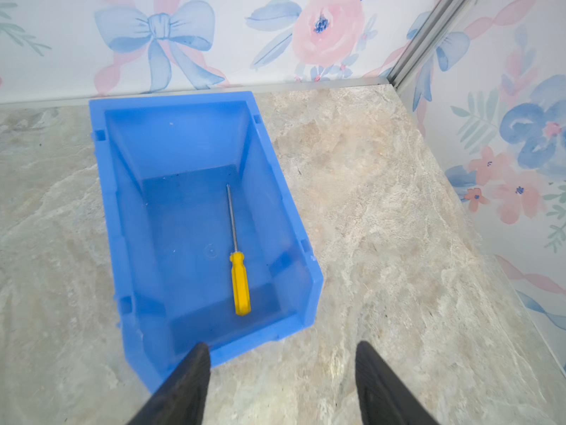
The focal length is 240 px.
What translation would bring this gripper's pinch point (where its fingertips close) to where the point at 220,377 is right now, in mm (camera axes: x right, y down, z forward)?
(-68, 116, 162)

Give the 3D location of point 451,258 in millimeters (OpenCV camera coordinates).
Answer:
(286, 72, 401)

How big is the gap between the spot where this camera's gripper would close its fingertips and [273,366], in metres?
0.213

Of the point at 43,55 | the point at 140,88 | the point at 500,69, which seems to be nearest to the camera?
the point at 43,55

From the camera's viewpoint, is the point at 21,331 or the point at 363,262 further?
the point at 363,262

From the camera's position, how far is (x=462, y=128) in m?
0.504

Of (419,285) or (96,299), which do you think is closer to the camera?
(96,299)

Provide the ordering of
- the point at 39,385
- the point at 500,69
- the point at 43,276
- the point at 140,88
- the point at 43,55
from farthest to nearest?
the point at 500,69 → the point at 140,88 → the point at 43,55 → the point at 43,276 → the point at 39,385

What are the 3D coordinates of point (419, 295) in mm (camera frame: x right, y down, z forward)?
(206, 118, 358)

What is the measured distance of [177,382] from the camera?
0.233ft

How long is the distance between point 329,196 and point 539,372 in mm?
417

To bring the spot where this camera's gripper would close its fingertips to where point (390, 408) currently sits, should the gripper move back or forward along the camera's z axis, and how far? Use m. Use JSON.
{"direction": "back", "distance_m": 0.030}

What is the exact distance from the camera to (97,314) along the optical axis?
248mm

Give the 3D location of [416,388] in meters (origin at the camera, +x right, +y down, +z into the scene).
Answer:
(0.175, 0.215, 0.308)

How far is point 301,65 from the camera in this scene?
0.453 m

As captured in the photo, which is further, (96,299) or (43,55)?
(43,55)

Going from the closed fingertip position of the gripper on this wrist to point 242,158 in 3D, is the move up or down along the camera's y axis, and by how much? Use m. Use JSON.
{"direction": "up", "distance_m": 0.117}

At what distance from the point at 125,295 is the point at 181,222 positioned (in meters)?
0.142

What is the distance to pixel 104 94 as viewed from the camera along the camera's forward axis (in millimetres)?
347

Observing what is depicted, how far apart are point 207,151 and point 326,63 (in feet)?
1.053

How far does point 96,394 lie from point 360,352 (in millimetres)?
273

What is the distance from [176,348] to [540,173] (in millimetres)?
618

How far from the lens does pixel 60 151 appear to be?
11.68 inches

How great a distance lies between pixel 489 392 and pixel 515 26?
543mm

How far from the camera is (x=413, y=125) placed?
501mm

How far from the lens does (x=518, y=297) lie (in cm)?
41.0

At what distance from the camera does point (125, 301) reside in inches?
6.46
